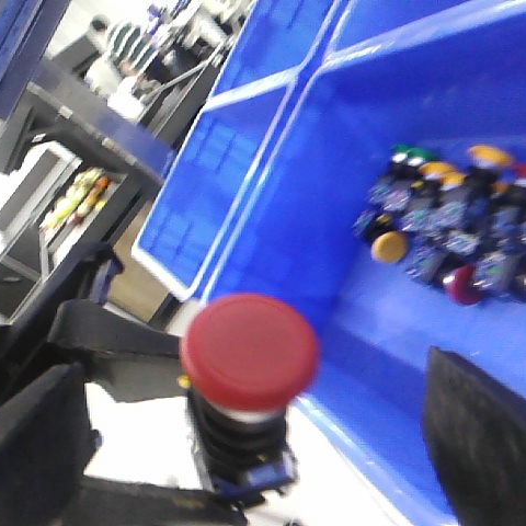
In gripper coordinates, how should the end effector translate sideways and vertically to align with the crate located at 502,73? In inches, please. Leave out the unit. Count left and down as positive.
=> (-8.1, -2.0)
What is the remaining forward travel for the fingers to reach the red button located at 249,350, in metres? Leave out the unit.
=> 0.032
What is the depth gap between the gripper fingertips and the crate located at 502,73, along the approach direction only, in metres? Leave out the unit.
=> 0.373
